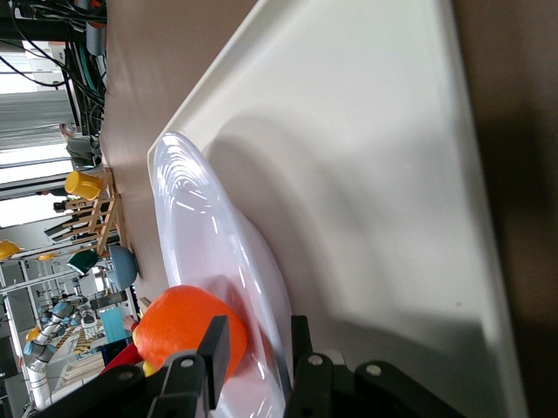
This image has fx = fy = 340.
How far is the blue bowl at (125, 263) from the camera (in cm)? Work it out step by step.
True span ≈ 11.6 cm
Opposite edges: (123, 247), (123, 288)
Span in pixels = 288 − 247 = 41 px
Depth = focal length × true span / span in pixels = 340 × 11.6 / 41 = 96.2 cm
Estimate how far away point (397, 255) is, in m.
0.115
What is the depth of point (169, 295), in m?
0.200
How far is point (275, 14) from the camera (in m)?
0.138
